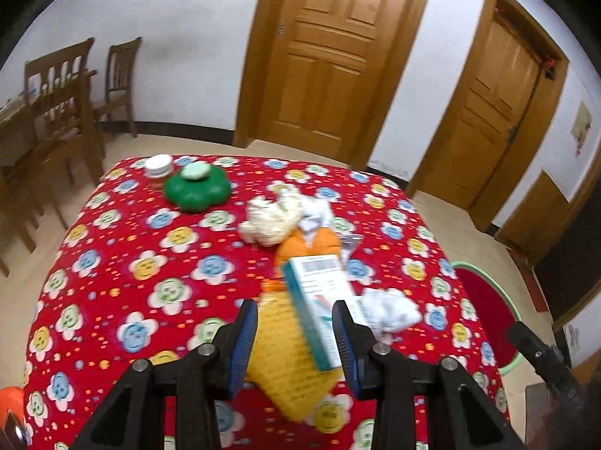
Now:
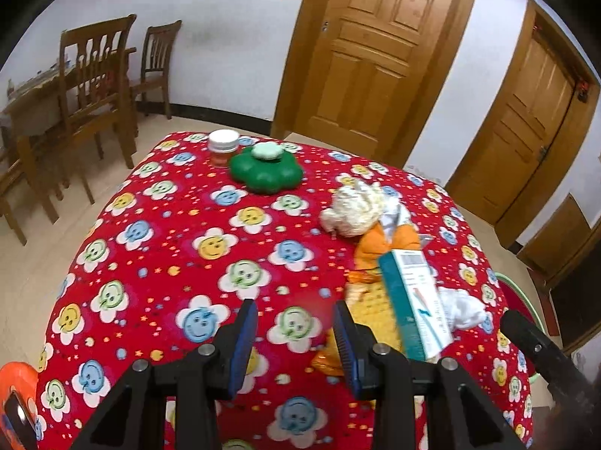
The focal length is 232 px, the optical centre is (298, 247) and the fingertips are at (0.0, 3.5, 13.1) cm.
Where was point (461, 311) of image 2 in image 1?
[387, 313]
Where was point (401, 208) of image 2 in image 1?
[325, 210]
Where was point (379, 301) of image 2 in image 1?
[283, 310]
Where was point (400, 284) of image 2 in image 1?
[299, 292]
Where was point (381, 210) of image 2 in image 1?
[297, 216]
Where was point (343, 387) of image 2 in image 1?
[259, 391]
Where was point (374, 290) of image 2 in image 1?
[281, 298]
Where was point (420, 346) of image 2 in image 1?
[324, 354]
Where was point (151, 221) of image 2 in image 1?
[99, 250]
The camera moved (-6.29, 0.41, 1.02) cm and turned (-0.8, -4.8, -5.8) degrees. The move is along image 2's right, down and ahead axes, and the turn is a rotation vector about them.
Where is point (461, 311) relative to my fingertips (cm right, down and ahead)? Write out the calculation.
Same point in image 1: (387, 313)
Lens distortion: too large to triangulate
Estimated depth ≈ 16.7 cm
Right of the camera ≈ 14.8 cm
Down from the camera ≈ 5.9 cm
Offset = (right, down, depth) − fingertips = (14.8, 5.9, 16.7) − (0.0, 3.5, 13.1) = (14.8, 2.4, 3.6) cm
Would closing now pinch that exact spot? no
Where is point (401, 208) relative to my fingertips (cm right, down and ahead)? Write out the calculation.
Same point in image 1: (325, 210)
Lens distortion: too large to triangulate
Estimated depth ≈ 25.0 cm
Right of the camera ≈ 12.1 cm
Down from the camera ≈ -4.6 cm
Offset = (right, down, depth) − fingertips = (12.1, -4.6, 25.0) − (0.0, 3.5, 13.1) = (12.1, -8.1, 11.9) cm
Would closing now pinch that exact spot? no
